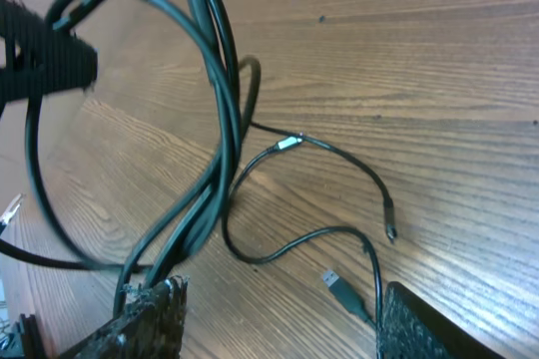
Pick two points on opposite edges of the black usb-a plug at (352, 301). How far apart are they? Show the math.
True size ≈ 5.0 cm
Opposite edges: (324, 273), (372, 321)
Size in the image = sqrt((372 - 324)^2 + (321 - 273)^2) = 68 px
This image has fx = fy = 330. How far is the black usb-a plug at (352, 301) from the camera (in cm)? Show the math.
Distance = focal length * true size / size in the image = 330 * 5.0 / 68 = 24.3 cm
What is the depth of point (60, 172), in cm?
72.5
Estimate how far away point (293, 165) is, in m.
0.33
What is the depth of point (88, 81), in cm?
12.2
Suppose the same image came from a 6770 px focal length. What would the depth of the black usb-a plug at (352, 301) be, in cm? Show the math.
Distance = focal length * true size / size in the image = 6770 * 5.0 / 68 = 497.8 cm
